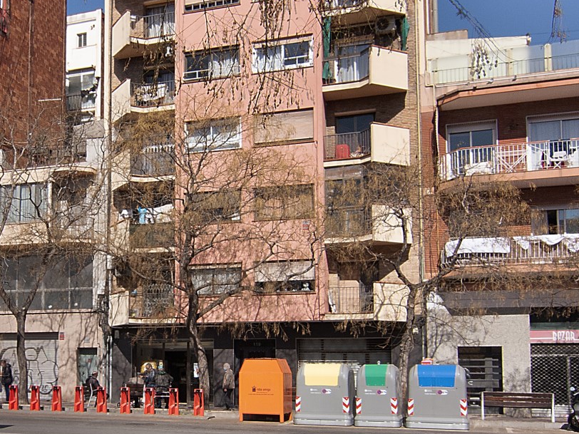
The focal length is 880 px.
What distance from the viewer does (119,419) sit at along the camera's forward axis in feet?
86.5

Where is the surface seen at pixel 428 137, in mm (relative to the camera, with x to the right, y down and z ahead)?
(5121, -2984, 34783)

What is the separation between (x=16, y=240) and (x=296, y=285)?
12.1 metres

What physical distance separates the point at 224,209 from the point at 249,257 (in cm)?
212

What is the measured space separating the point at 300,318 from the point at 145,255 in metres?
6.10

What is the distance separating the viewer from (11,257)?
36977mm

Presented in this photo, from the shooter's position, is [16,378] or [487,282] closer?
[487,282]

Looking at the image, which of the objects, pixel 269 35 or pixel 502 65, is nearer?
pixel 269 35

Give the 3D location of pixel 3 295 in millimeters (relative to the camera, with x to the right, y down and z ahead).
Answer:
(-11146, 3075, 33386)

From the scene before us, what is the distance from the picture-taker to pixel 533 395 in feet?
94.6

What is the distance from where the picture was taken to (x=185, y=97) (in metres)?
31.6

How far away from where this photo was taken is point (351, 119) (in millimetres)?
35901

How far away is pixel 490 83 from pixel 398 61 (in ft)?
11.2

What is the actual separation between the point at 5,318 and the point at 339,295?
49.7ft

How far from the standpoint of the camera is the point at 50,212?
34522 mm

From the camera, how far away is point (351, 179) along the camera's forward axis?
32.2 m

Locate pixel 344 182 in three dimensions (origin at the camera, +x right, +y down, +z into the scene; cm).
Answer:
(186, -120, 3179)

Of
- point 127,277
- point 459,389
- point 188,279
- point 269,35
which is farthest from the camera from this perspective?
point 127,277

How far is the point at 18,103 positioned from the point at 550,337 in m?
25.9

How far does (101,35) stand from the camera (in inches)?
1864

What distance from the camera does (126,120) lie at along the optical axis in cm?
3525

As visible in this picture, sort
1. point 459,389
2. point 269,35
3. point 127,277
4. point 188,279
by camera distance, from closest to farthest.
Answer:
point 269,35 < point 459,389 < point 188,279 < point 127,277

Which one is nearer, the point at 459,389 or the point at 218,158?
the point at 459,389
